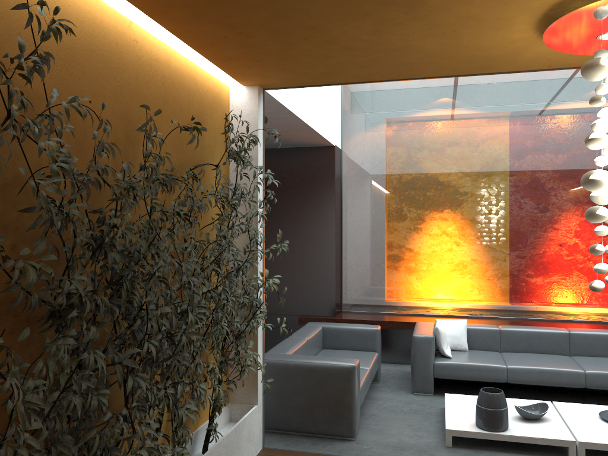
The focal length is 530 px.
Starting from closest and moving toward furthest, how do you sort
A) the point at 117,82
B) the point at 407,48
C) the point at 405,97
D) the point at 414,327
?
1. the point at 117,82
2. the point at 407,48
3. the point at 414,327
4. the point at 405,97

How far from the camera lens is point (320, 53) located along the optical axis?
350 cm

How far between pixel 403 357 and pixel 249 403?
3.38 m

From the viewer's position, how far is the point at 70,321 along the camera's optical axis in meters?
2.18

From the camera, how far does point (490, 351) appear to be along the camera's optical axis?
6211mm

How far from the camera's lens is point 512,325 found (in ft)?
22.2

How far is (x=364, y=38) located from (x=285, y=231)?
14.8 ft

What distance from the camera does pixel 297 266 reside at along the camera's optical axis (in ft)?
24.6

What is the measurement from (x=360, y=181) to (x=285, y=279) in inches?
71.2

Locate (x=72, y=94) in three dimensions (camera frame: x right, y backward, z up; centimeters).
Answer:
(-109, -249, 63)

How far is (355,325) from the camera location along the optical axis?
639 cm

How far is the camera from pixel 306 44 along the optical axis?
3344 mm

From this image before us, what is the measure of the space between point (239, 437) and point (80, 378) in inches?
88.8

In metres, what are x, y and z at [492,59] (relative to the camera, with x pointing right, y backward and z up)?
(1.30, -3.63, 1.16)

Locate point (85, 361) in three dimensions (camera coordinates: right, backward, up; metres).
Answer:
(-0.96, -2.31, -0.58)

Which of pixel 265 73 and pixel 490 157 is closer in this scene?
pixel 265 73

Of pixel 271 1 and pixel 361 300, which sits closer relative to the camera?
pixel 271 1

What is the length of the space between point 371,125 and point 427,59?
4.11 m

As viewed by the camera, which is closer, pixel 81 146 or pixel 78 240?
pixel 78 240

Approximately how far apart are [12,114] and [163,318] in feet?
3.19

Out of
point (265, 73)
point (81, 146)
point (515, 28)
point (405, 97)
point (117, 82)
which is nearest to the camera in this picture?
point (81, 146)

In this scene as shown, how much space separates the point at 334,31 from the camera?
3.13 meters

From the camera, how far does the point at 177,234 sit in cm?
306
